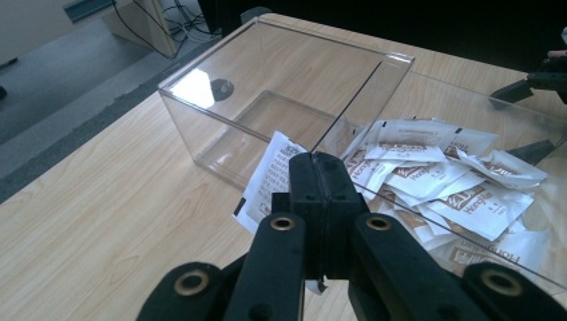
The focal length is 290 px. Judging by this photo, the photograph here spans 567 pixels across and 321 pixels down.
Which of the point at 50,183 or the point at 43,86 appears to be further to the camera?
the point at 43,86

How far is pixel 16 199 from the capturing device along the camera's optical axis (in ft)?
1.078

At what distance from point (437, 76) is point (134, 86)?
139.5 centimetres

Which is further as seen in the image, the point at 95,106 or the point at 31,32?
the point at 95,106

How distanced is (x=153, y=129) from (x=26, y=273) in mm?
201

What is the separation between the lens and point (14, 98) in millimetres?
1406

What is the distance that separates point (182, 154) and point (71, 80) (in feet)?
5.002

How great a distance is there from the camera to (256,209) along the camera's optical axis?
138mm

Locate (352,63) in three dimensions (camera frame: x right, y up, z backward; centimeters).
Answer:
(7.4, 10.2, -30.6)

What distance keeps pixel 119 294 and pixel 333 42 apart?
0.317m

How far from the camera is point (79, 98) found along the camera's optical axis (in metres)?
1.376

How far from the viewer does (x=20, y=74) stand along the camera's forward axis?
1.536 m

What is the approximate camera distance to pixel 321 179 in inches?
3.62

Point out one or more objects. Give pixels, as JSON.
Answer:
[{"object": "held packet", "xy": [270, 181]}]

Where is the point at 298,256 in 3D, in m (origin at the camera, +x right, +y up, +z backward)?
(0.004, -0.020, -0.061)

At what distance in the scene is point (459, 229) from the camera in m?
0.211

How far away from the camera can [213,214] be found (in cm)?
30.2

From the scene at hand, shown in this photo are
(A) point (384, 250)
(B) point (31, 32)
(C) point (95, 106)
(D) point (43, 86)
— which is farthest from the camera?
(D) point (43, 86)
